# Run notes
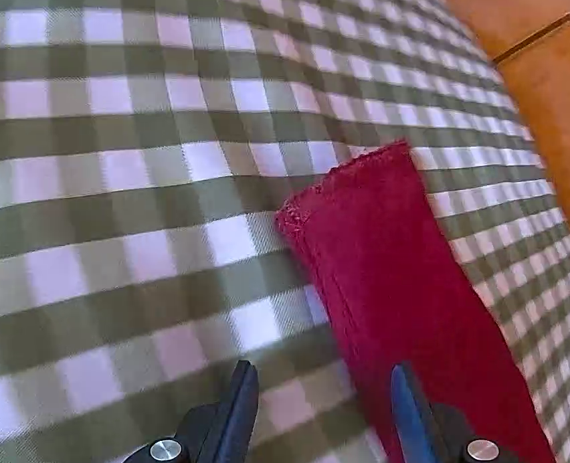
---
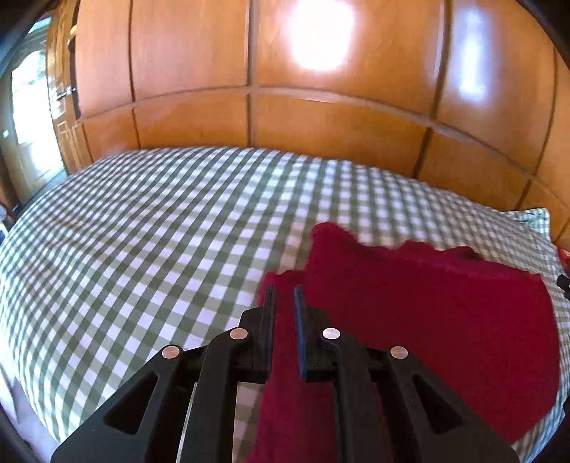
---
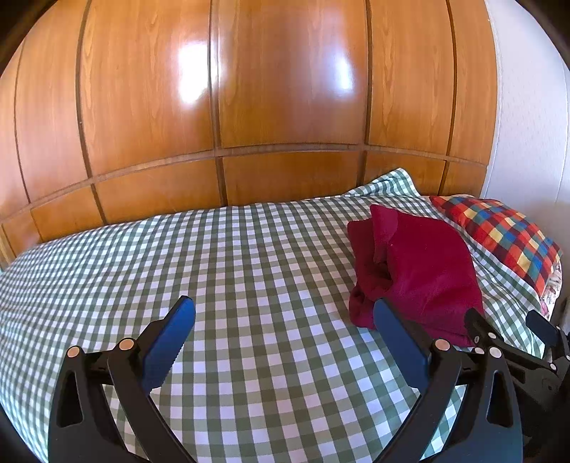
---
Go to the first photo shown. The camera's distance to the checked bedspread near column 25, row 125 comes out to 10.1cm.
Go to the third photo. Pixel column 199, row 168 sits 49.6cm from the camera.
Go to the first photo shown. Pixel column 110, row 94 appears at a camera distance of 12.1cm.
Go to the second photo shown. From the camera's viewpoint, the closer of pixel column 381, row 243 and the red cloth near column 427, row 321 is the red cloth near column 427, row 321.
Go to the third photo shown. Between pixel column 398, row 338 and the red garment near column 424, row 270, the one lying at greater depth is the red garment near column 424, row 270.
